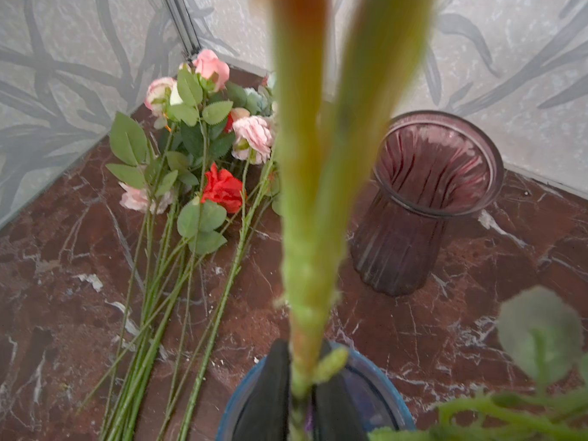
Along where the gripper points, the separation between its tips and the red rose located at 222,191 is 29.7 cm.
Centering the tool tip on the red rose located at 222,191 calls for a sideways translation of 9.8 cm to the left.
The maroon vase located at 437,173 lies ahead of the gripper tips, along the gripper axis, by 17.7 cm.
